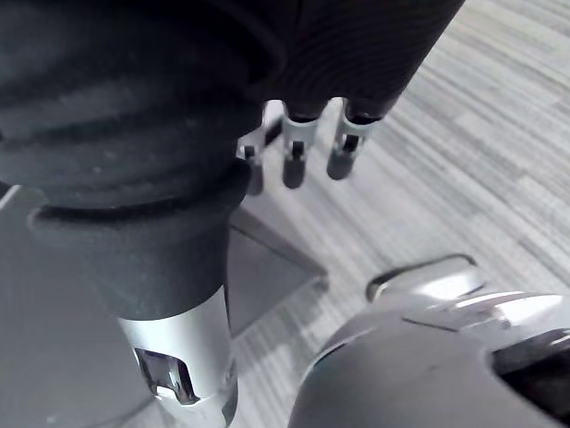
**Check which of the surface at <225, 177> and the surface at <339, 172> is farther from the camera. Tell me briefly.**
The surface at <339, 172> sits farther back.

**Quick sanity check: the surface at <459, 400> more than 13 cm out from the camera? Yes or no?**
No

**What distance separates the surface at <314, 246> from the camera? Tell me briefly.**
The depth is 66.0 cm.

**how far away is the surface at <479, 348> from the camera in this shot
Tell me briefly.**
Maybe 11.4 cm.

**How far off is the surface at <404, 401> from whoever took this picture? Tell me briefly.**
Depth: 9.1 cm.

